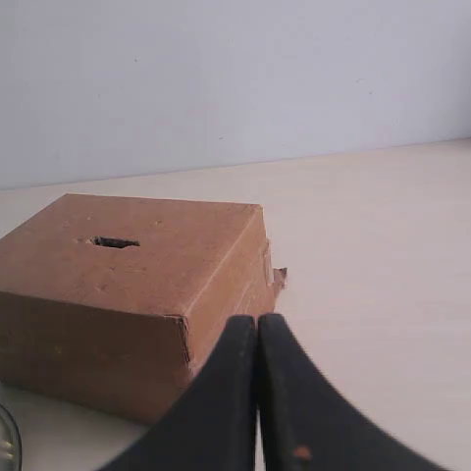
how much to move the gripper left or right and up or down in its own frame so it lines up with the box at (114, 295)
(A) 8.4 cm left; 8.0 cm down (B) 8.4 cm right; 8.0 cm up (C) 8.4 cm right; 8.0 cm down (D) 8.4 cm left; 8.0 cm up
A
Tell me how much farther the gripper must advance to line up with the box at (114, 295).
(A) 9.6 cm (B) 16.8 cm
B
